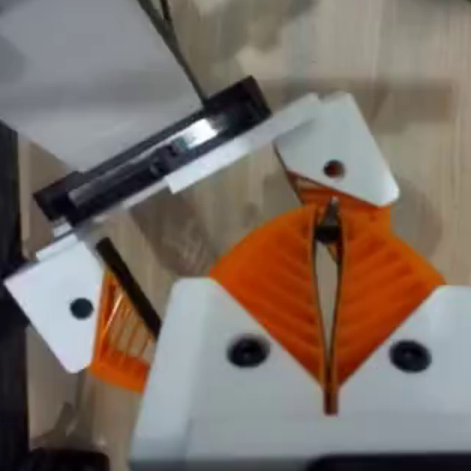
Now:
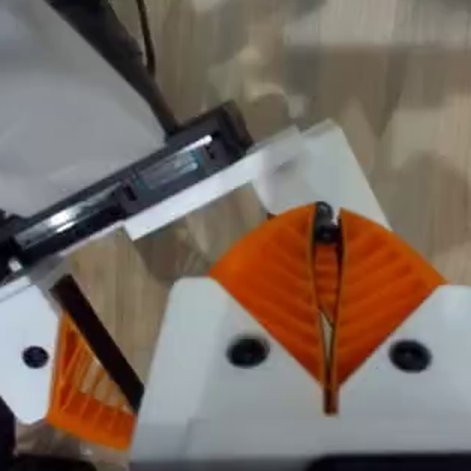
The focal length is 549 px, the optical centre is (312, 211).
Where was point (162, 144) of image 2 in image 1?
[199, 106]
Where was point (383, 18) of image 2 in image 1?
[371, 17]
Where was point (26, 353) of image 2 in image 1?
[73, 305]
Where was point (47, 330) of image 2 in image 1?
[92, 283]
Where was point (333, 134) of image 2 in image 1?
[345, 100]
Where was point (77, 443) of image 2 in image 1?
[90, 434]
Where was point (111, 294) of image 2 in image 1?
hidden
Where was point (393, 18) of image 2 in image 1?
[380, 16]
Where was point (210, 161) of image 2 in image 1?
[241, 119]
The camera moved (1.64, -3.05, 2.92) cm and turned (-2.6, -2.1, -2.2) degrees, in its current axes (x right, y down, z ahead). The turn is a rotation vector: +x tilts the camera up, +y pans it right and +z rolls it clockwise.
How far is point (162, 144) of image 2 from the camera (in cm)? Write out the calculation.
In image 1: (199, 106)
Lens distortion: small
With the camera's turn undone = (199, 106) rotated by (2.6, 2.1, 2.2) degrees = (223, 77)
Shift in y = 77 − 144 = -67 px
Pixels from centre = 77 − 211 = -134 px
Depth = (focal length × move down − pixels from centre × move ahead) ÷ shift = (549 × (-3.05) − (-134) × 2.92) ÷ (-67) = (-1674.45 − (-391.28)) ÷ (-67) = -1283.17 ÷ (-67) = 19.2 cm
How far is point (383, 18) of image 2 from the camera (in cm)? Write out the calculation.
In image 1: (371, 17)
Lens distortion: small
With the camera's turn undone = (371, 17) rotated by (2.6, 2.1, 2.2) degrees = (401, -10)
Shift in y = -10 − 18 = -28 px
Pixels from centre = -10 − 211 = -221 px
Depth = (focal length × move down − pixels from centre × move ahead) ÷ shift = (549 × (-3.05) − (-221) × 2.92) ÷ (-28) = (-1674.45 − (-645.32)) ÷ (-28) = -1029.13 ÷ (-28) = 36.8 cm
